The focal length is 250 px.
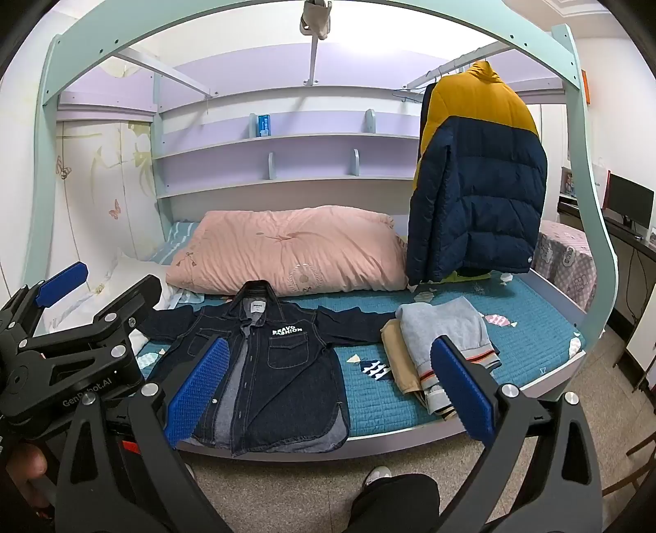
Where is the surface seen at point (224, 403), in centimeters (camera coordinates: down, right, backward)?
(32.5, -24.7, -50.2)

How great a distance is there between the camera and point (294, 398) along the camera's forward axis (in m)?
0.529

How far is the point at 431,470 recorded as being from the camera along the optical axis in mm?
615

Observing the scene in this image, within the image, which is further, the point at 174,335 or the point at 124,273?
the point at 124,273

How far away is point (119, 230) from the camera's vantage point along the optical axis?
0.889m

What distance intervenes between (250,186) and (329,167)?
45.1 centimetres

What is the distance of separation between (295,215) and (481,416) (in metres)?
1.107

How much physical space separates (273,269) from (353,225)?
358 millimetres

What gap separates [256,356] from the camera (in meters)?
0.658

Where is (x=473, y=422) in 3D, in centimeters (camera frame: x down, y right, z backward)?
(5.8, 5.5, -7.0)

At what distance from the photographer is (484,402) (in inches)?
2.62

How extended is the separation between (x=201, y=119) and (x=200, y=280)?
978 millimetres

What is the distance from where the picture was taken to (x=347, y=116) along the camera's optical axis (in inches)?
47.67

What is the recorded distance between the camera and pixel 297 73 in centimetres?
106.7

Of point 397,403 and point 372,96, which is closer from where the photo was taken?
point 397,403

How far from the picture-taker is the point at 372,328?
2.467ft

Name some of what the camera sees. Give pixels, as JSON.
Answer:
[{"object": "grey garment", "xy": [447, 332]}]

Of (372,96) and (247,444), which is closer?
(247,444)
